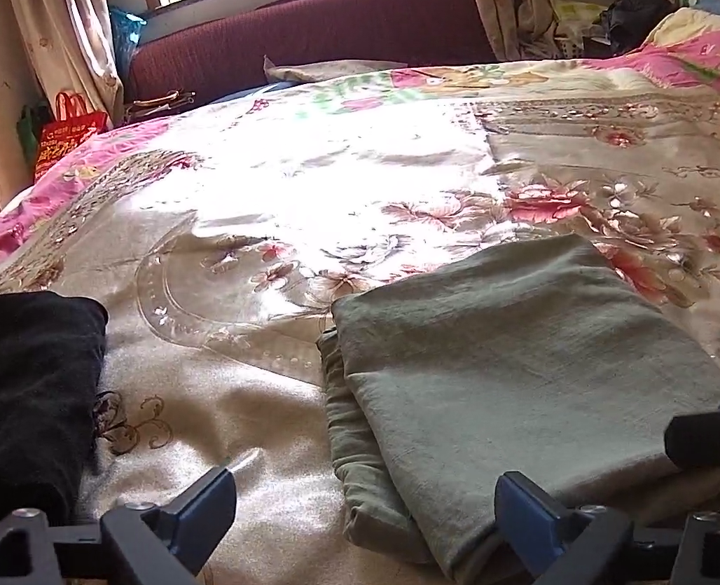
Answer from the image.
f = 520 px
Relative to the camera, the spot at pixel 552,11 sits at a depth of 193.9 cm.
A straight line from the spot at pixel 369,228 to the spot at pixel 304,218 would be 7.7 cm long.
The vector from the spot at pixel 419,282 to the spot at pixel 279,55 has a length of 204.4 cm.
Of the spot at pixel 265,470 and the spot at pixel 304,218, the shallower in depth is the spot at pixel 265,470.
